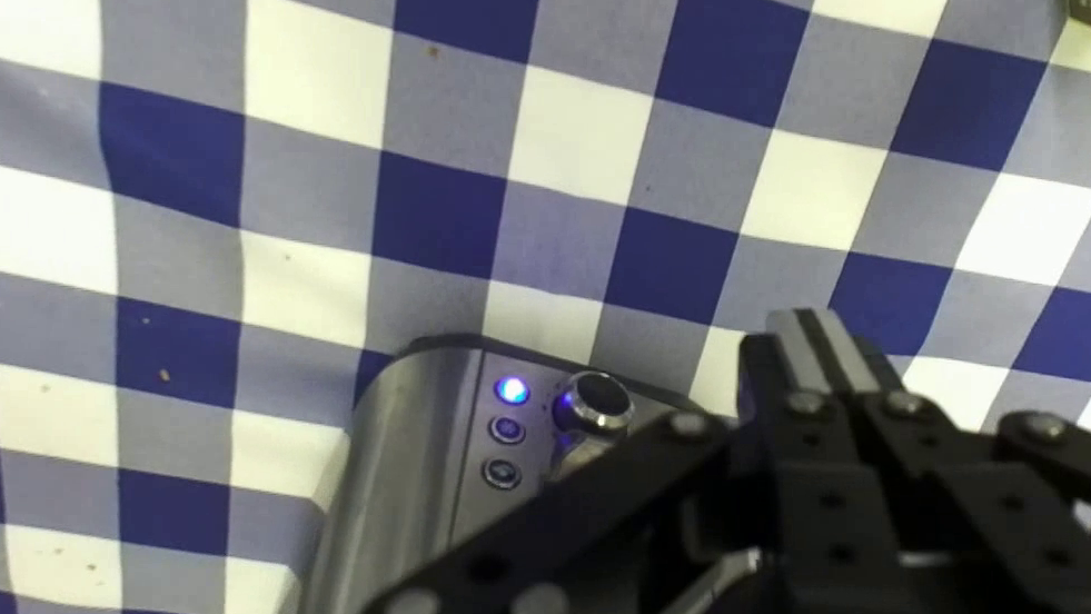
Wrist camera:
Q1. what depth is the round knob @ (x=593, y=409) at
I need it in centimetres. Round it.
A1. 28 centimetres

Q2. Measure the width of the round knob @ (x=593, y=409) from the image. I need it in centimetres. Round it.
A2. 3 centimetres

